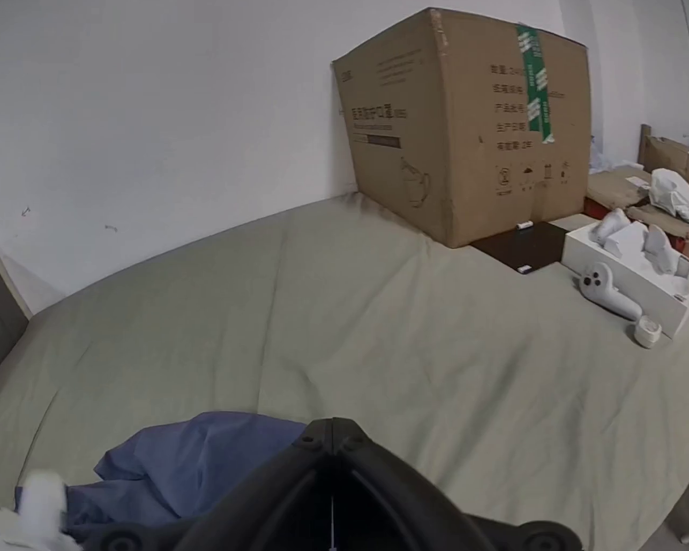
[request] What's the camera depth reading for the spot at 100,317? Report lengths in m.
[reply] The depth is 0.650 meters.
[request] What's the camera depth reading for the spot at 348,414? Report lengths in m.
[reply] The depth is 0.329 meters.
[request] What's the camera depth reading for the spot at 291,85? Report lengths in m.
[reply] The depth is 0.903 meters.
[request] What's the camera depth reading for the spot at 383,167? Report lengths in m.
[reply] The depth is 0.853 meters.
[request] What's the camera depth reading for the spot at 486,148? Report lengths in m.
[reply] The depth is 0.551 meters.
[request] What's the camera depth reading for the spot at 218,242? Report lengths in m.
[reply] The depth is 0.922 meters.
